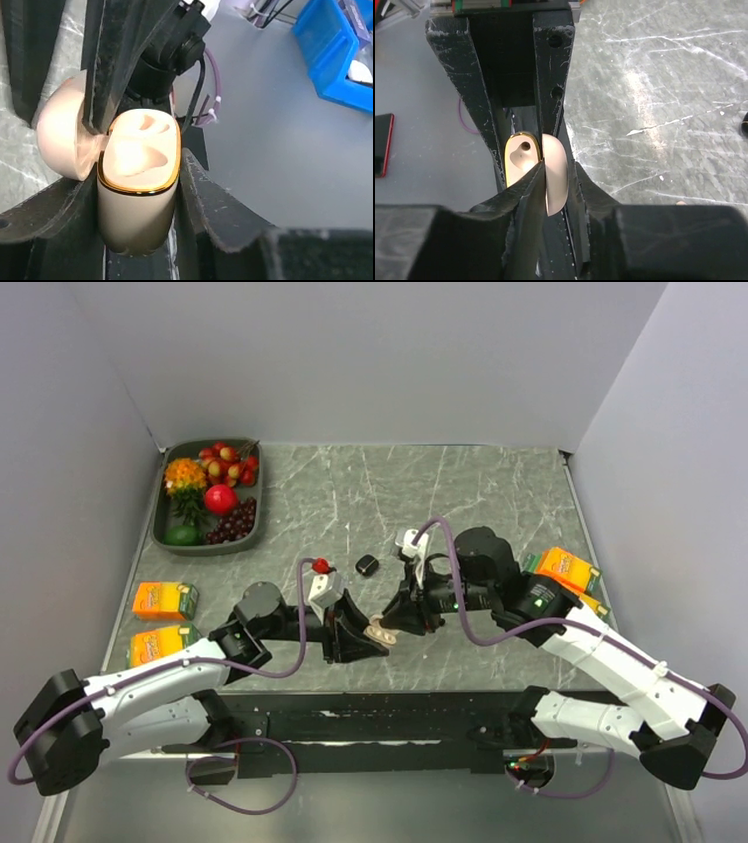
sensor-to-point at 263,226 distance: 79 millimetres
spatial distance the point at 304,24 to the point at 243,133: 338 millimetres
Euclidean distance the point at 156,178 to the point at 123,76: 30 millimetres
